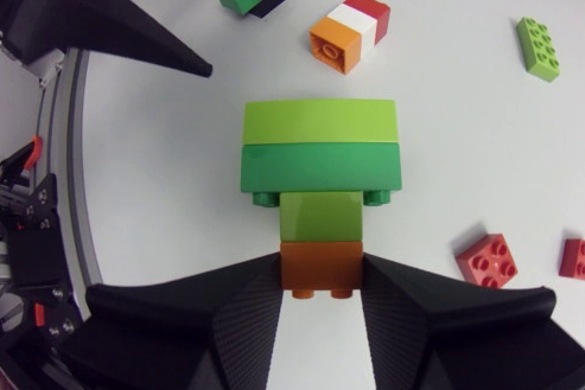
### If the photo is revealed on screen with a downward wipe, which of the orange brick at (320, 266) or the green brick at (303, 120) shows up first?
the green brick

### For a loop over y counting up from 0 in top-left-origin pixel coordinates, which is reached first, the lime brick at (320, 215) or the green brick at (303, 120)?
the green brick

